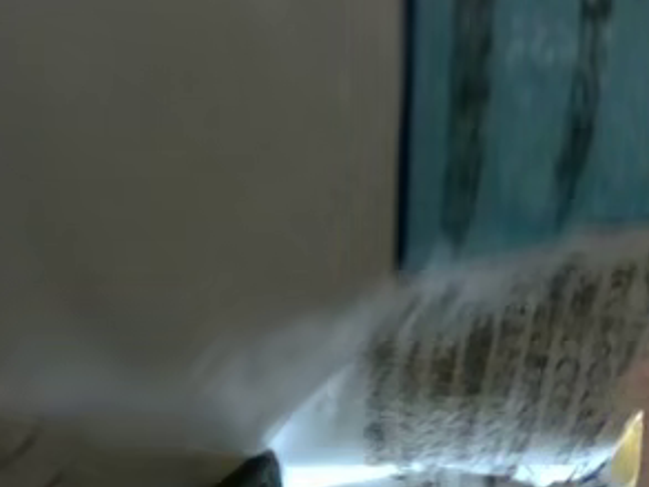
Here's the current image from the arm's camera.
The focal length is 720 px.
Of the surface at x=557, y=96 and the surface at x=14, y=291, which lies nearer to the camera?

surface at x=557, y=96

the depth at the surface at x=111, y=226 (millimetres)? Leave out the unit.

114

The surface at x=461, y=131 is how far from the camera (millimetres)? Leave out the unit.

100

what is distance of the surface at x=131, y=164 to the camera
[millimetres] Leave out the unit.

111

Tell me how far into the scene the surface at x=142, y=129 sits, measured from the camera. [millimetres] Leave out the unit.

109

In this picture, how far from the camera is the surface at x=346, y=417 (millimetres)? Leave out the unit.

115

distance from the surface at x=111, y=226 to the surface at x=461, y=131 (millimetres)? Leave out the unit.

53

